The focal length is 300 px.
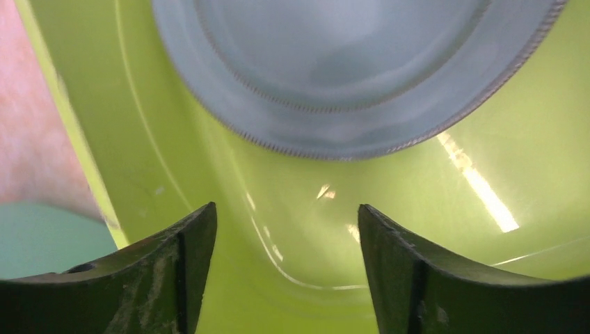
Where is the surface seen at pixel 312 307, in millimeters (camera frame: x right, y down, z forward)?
(12, 94, 203)

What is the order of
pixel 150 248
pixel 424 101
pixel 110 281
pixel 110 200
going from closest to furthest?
pixel 110 281 → pixel 150 248 → pixel 110 200 → pixel 424 101

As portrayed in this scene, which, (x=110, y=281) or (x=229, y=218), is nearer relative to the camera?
(x=110, y=281)

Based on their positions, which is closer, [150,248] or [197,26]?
[150,248]

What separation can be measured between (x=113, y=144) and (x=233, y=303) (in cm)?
11.4

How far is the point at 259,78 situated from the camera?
7.52 inches

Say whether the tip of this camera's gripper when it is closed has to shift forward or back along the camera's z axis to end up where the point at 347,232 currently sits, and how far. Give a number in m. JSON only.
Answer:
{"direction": "forward", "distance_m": 0.041}

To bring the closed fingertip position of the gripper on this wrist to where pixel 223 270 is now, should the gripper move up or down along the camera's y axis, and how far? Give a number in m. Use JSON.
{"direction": "down", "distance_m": 0.043}

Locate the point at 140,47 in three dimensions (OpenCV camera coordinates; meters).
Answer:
(-0.095, -0.074, 0.182)

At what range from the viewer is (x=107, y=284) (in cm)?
5.9

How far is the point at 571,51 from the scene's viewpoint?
0.145 m

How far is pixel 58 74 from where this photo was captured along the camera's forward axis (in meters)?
0.139

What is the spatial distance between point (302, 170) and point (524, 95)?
0.415 ft

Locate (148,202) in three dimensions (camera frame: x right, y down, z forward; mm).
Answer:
(-78, 18, 159)

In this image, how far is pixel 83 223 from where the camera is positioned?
0.257 meters

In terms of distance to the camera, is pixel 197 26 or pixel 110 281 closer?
pixel 110 281

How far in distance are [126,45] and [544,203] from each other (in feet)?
0.821

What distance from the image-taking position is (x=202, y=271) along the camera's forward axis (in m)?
0.120

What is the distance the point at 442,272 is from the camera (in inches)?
2.75

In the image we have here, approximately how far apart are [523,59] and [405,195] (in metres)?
0.089

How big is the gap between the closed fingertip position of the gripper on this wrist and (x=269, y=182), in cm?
5.4

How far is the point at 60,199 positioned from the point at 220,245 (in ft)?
0.584

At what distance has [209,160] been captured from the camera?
202 millimetres

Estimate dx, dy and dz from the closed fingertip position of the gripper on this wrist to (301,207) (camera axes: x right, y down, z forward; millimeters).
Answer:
(8, 4, 46)

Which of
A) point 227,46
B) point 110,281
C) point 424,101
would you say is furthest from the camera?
point 227,46

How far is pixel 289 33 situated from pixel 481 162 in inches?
5.24

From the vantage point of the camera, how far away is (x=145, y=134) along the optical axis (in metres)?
0.169
